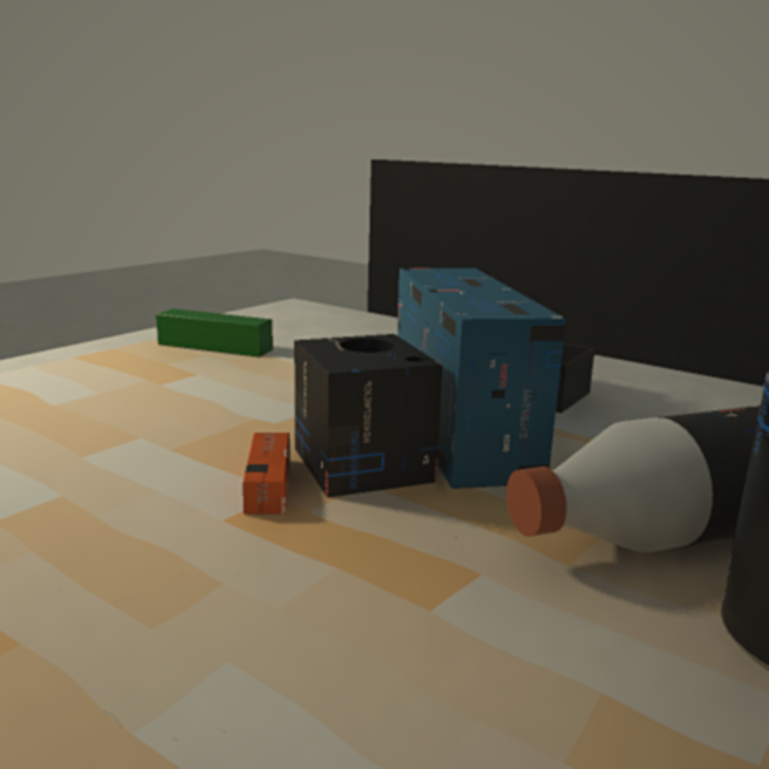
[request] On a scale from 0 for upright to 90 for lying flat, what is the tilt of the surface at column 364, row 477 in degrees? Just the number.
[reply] 0
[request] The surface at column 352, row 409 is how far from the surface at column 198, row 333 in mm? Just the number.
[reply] 321
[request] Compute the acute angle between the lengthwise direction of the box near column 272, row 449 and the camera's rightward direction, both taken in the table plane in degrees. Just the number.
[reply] 85
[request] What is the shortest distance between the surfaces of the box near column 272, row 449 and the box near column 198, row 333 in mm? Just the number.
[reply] 224
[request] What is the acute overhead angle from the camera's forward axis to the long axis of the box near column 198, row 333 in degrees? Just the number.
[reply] 73
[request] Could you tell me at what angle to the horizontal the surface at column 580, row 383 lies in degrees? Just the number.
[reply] 90
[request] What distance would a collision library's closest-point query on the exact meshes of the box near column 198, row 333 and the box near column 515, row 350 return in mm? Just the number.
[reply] 150
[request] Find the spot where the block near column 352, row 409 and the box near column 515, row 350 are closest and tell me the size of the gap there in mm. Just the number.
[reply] 6
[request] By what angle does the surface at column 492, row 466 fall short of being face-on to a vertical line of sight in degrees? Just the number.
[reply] 90
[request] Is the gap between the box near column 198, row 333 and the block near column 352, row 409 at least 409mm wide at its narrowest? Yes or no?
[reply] no
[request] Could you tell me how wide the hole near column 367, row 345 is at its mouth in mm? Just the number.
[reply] 32
